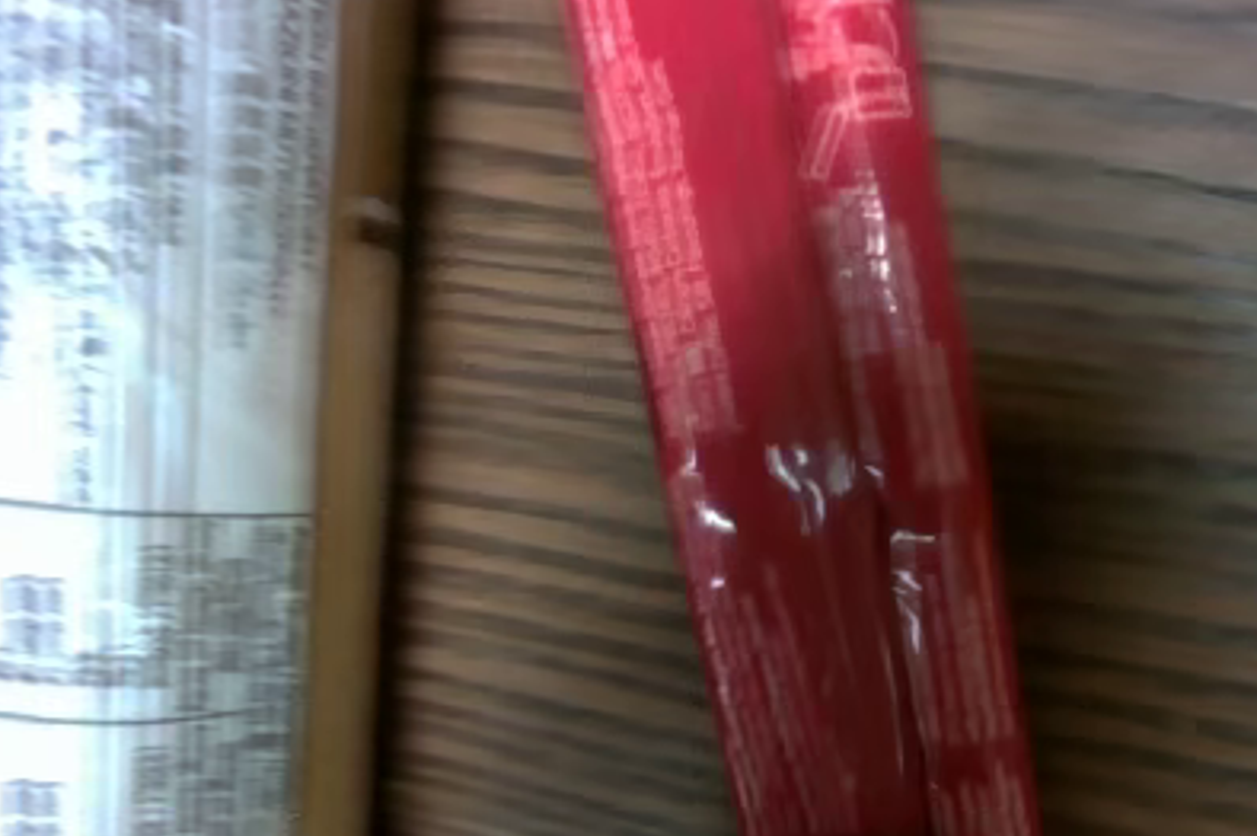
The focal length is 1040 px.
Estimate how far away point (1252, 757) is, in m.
0.090
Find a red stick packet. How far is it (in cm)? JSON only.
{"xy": [757, 84], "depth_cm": 8.8}
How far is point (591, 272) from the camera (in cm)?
9.8
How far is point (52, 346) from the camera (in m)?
0.077
